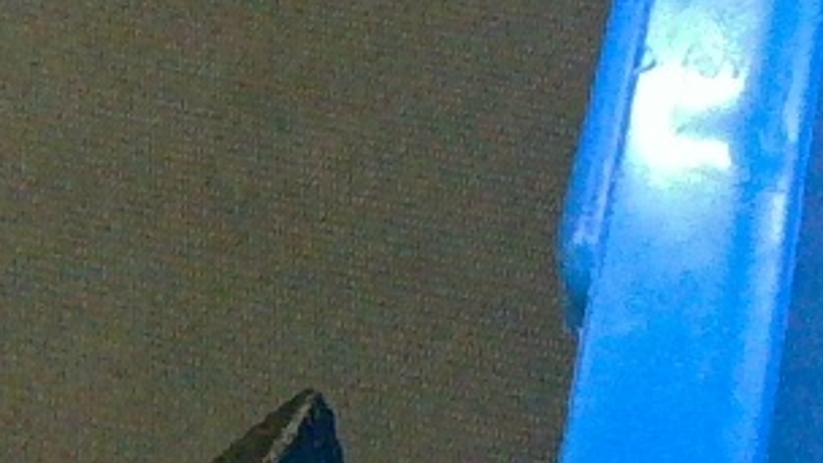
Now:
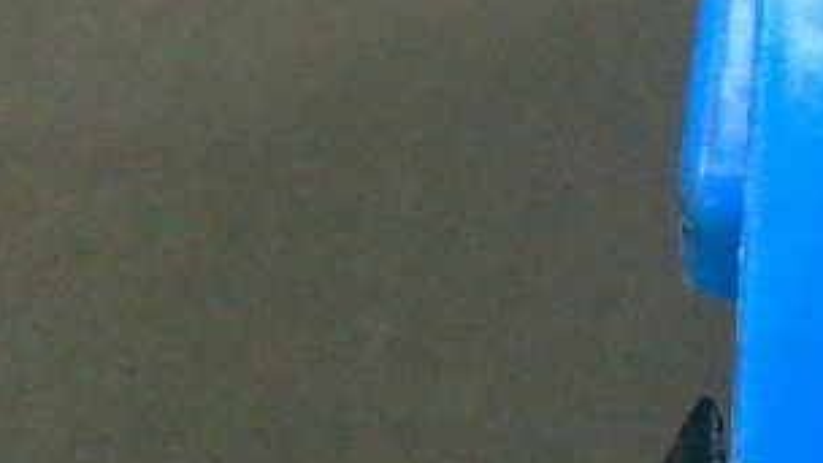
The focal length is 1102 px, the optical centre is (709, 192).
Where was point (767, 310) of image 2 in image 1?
moved
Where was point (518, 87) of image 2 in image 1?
out of view
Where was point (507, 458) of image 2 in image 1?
[402, 247]
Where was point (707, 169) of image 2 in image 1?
moved
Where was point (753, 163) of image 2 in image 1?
moved
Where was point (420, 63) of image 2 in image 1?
out of view
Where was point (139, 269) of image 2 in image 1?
out of view
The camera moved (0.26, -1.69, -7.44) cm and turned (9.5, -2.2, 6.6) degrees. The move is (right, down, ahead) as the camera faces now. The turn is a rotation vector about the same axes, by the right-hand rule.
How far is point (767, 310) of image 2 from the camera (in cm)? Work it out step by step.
In image 1: it moved, so can't triangulate
Depth ≈ 7.2 cm
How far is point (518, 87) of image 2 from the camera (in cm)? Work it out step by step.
In image 1: out of view, so can't triangulate
Depth ≈ 39.2 cm
